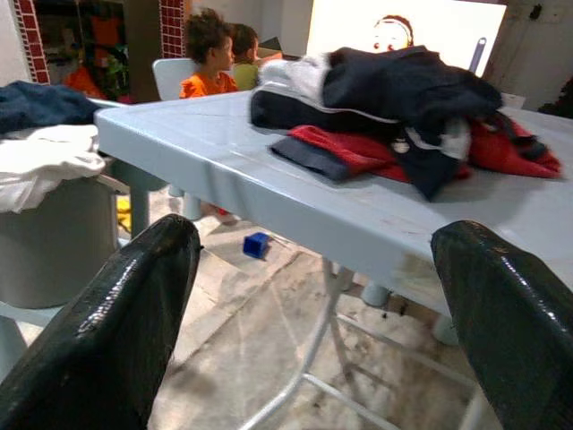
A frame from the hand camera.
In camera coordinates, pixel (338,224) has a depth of 0.247 m.
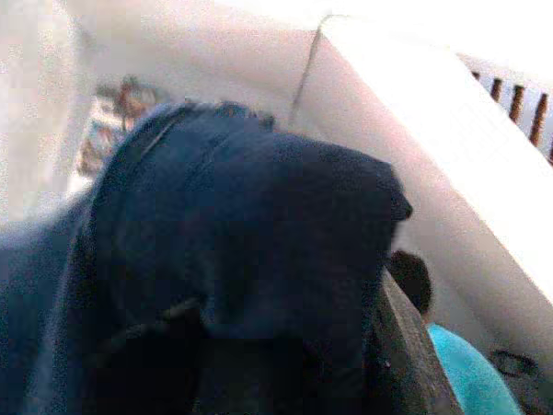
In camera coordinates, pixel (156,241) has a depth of 0.072 m.
